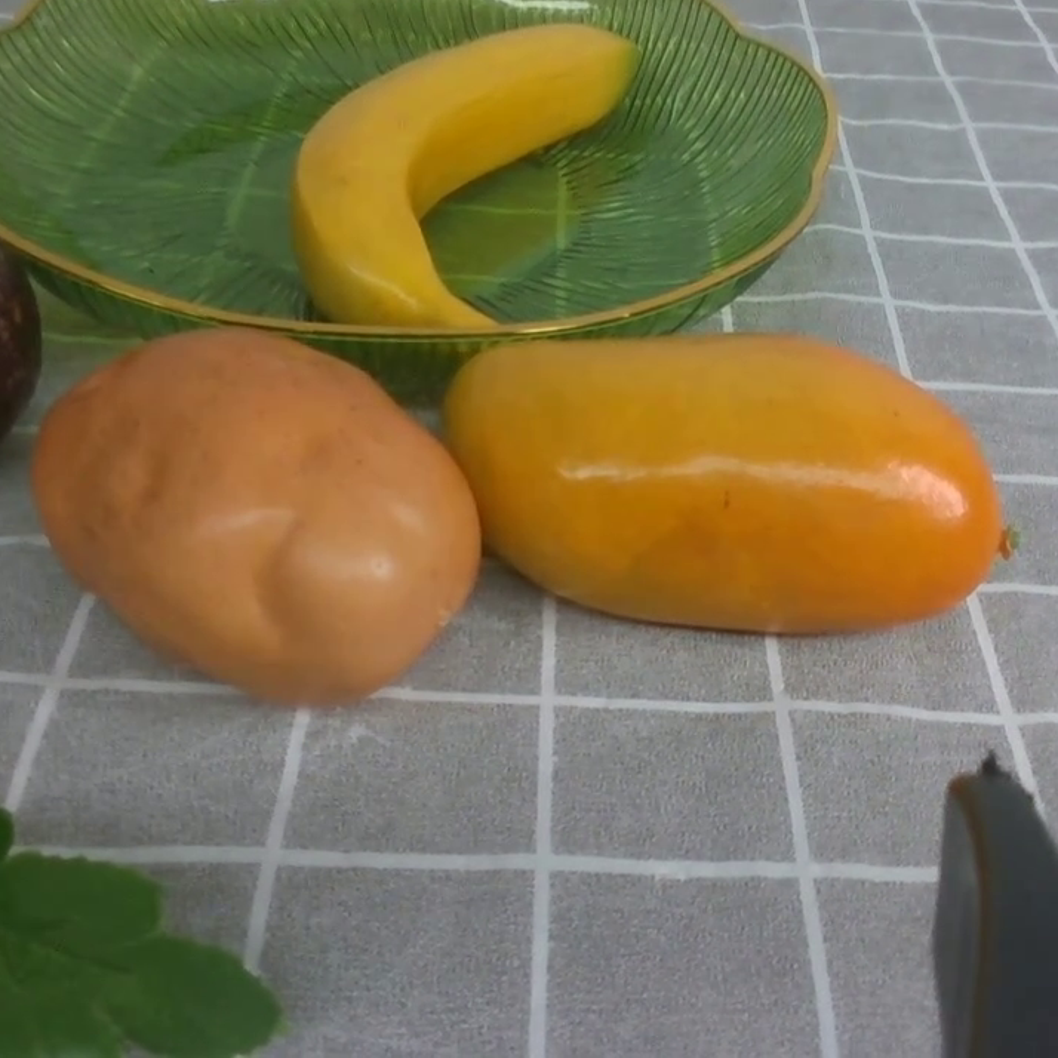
Question: If the oblong orange-yellow mango is to end up where the matte orange-brown potato is now, must it go left or right in the camera view?
Answer: left

Question: Which side of centre, right or left, is the only one the matte orange-brown potato is absent from?
Answer: right

Question: Would the test x > width / 2 evaluate to true for the oblong orange-yellow mango?
Answer: yes

